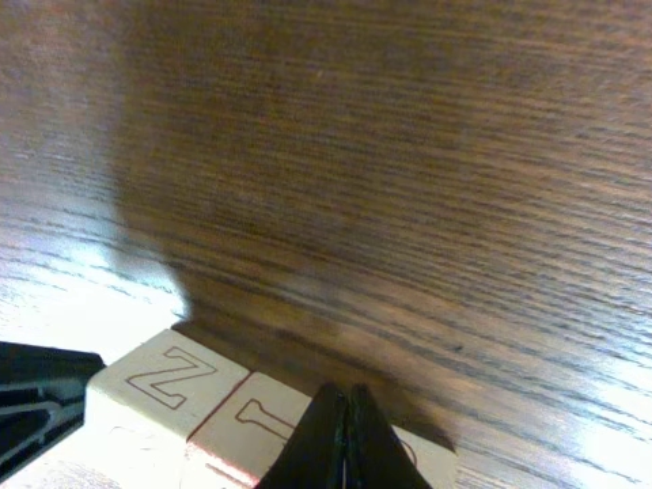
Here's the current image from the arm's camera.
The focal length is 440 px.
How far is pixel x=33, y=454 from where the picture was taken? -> 4.4 inches.
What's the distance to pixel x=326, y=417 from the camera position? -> Close to 3.0 inches.
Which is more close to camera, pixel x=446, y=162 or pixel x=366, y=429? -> Pixel x=366, y=429 is in front.
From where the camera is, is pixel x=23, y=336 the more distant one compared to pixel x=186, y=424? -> Yep
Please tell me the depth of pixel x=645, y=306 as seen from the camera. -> It's about 3.4 inches away.
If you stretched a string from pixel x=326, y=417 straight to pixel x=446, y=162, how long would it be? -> Somewhere around 2.2 inches.
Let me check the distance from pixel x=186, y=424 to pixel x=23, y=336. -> Estimated: 4.0 inches.
